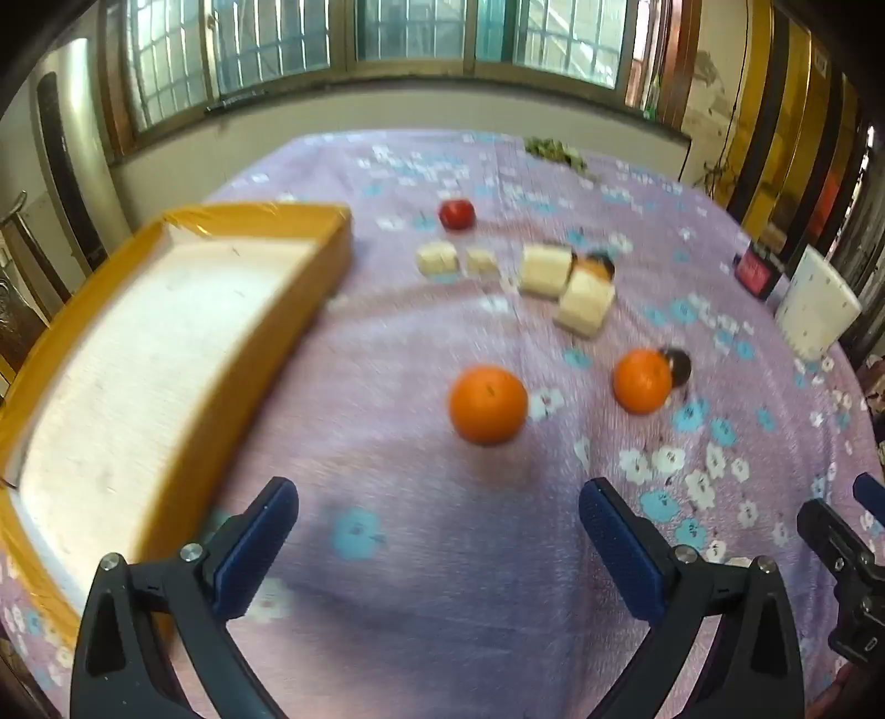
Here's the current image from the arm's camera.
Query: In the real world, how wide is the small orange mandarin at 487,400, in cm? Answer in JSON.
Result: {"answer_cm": 3.5}
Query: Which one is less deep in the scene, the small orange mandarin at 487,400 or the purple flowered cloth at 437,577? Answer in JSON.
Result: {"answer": "purple flowered cloth"}
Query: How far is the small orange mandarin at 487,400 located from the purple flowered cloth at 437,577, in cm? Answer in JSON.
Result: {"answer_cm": 7.5}
